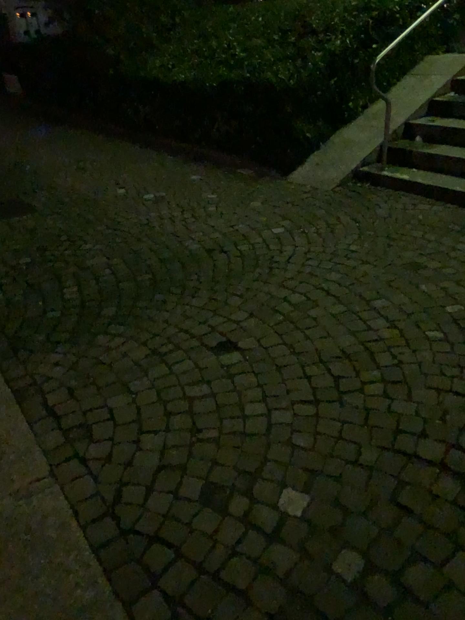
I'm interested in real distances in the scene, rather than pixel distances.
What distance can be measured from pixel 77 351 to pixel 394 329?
1.56 m

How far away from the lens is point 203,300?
2.91 metres

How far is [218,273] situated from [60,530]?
1.88 meters

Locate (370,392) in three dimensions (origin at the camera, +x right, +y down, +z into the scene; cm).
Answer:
(56, 36, 207)

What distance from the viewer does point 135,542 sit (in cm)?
155

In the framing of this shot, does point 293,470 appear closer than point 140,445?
Yes

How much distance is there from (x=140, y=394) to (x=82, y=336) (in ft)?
2.20

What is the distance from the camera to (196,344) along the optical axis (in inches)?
99.2

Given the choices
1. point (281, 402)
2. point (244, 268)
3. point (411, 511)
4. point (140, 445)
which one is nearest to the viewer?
point (411, 511)

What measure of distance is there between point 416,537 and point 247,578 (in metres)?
0.51

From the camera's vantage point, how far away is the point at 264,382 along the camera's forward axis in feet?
7.21

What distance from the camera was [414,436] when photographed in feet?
6.09

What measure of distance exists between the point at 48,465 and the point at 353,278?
193cm

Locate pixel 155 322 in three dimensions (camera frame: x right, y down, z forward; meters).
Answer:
(-0.41, 0.10, 2.75)

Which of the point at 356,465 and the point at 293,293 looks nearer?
the point at 356,465

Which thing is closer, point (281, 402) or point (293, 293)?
point (281, 402)

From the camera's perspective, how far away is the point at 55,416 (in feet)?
6.93

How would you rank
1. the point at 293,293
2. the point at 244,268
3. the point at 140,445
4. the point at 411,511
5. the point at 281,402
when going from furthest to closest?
the point at 244,268 > the point at 293,293 > the point at 281,402 > the point at 140,445 > the point at 411,511

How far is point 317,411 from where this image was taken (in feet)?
6.59

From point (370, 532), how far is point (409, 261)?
6.59 feet

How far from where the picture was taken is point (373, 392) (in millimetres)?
2072

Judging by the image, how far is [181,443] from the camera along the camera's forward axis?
1.92 metres

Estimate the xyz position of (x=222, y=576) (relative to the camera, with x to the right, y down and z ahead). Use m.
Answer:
(-0.02, 0.76, 1.43)
